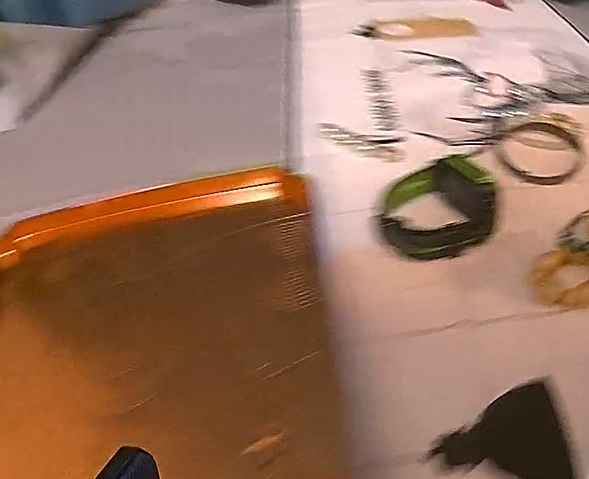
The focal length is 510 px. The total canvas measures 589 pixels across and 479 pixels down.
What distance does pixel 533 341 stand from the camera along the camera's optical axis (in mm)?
238

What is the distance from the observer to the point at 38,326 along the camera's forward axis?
1.004 feet

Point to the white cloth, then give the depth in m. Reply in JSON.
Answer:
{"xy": [460, 334], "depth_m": 0.250}

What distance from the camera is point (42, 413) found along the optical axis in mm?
259

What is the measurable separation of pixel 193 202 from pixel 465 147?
198mm

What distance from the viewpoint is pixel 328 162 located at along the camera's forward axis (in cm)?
36.7

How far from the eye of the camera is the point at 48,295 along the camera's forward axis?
0.325 metres

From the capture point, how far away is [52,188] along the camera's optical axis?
0.416m

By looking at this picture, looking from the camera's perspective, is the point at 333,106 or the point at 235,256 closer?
the point at 235,256

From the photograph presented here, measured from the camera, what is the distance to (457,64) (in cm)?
45.1

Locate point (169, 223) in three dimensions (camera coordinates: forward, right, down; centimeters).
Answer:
(35.0, -8.7, -1.2)

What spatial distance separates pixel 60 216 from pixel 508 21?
19.79 inches

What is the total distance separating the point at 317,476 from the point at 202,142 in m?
0.288

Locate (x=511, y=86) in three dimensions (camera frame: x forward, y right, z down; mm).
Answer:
(415, 187, -141)

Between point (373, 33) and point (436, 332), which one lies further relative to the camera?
point (373, 33)

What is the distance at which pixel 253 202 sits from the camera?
1.146 ft

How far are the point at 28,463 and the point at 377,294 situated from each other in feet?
0.720

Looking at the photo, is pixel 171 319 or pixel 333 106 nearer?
pixel 171 319
